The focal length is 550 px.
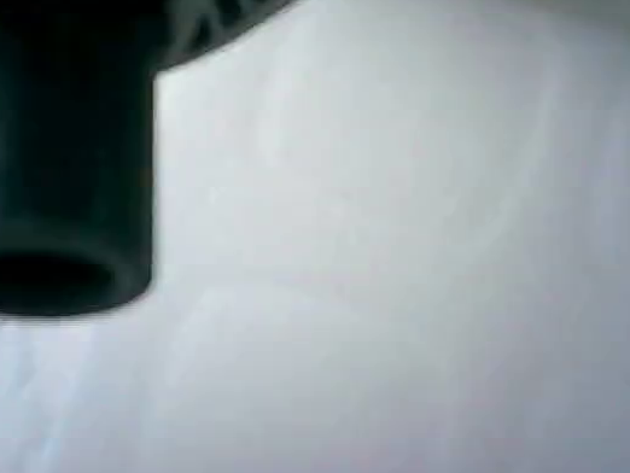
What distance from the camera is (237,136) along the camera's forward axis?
231 millimetres

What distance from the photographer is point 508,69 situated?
241 mm

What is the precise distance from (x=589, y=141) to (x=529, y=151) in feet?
0.091

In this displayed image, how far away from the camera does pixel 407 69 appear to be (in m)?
0.236

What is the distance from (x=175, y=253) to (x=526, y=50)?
0.176m

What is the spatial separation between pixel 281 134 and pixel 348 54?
1.72 inches

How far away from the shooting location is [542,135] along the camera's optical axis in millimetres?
247

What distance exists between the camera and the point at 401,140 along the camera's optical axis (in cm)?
24.0

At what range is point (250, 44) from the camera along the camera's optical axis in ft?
0.742

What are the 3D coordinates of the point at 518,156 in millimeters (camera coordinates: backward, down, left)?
(-247, -36, -90)

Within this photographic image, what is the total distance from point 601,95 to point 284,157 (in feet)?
0.467

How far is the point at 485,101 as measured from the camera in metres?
0.242

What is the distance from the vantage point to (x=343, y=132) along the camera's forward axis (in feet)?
0.776

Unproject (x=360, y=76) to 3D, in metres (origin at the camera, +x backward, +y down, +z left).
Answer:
(-0.234, -0.068, -0.019)

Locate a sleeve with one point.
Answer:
[40, 167]
